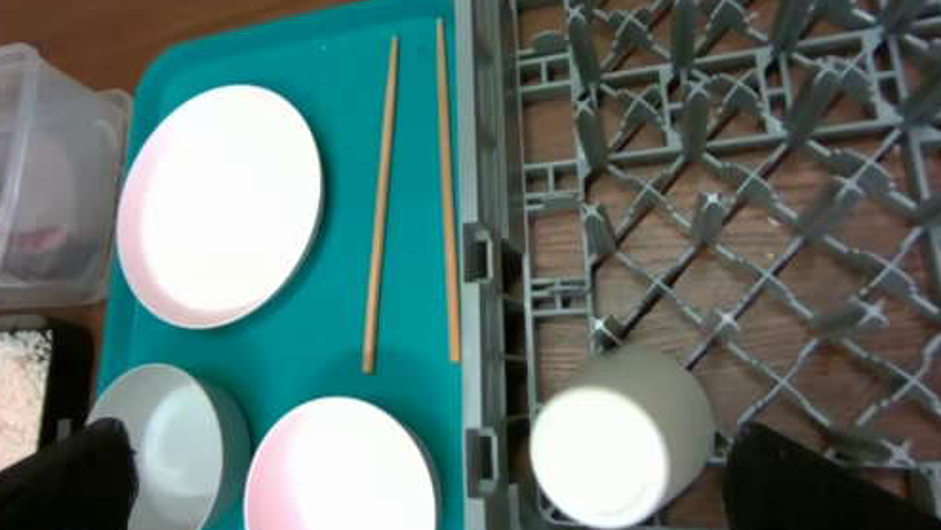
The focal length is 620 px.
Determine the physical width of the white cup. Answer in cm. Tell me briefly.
5.8cm, roughly.

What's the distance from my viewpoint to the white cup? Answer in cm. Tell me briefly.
Depth: 23.9cm.

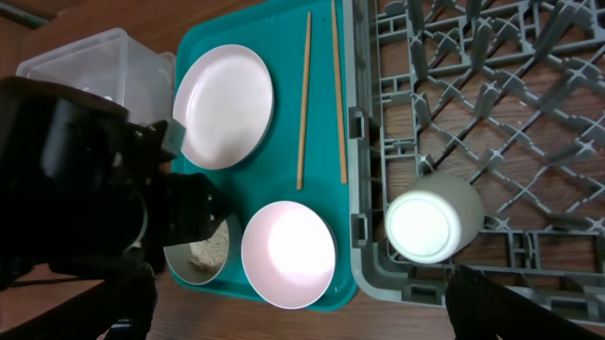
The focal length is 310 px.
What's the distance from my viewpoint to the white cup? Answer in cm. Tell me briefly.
Depth: 22.3cm.

